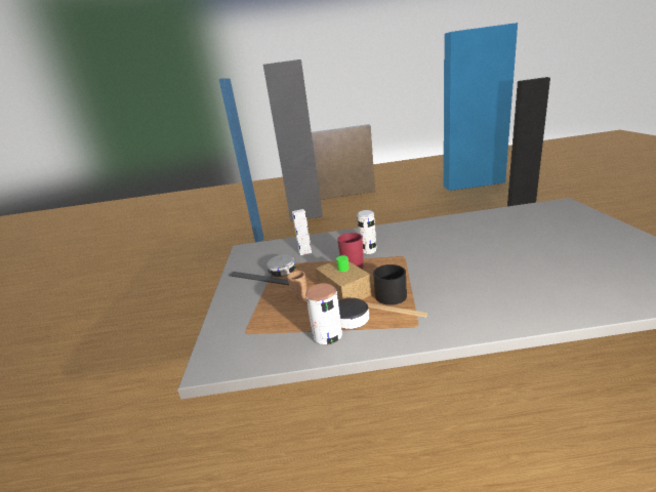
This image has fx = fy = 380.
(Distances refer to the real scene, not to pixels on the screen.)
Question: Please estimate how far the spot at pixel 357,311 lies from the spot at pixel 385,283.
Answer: approximately 4.0 inches

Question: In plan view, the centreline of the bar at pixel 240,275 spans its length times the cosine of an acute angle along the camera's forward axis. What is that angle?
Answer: approximately 61 deg

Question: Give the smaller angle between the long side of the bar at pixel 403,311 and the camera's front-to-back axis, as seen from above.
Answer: approximately 60 deg

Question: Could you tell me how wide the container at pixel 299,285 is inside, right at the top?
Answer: approximately 1.6 inches

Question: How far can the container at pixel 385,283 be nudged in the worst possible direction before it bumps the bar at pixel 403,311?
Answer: approximately 0.4 inches

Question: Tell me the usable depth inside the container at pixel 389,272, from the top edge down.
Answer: approximately 2.6 inches

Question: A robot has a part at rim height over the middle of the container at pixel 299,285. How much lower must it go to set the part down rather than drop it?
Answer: approximately 2.3 inches

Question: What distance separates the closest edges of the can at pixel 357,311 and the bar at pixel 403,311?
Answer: approximately 0.6 inches

